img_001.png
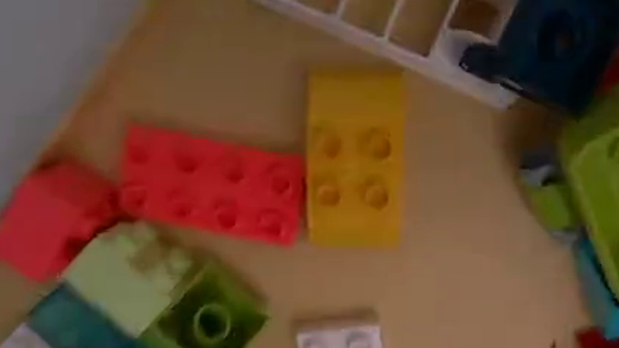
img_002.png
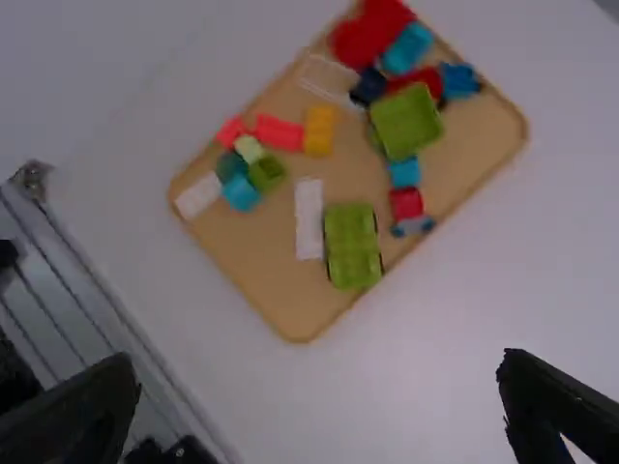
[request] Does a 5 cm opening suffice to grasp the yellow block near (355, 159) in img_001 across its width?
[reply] yes
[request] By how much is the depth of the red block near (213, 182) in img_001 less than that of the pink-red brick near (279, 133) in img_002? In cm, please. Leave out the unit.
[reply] 25.6
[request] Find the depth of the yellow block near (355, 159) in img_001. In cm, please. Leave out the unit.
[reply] 19.0
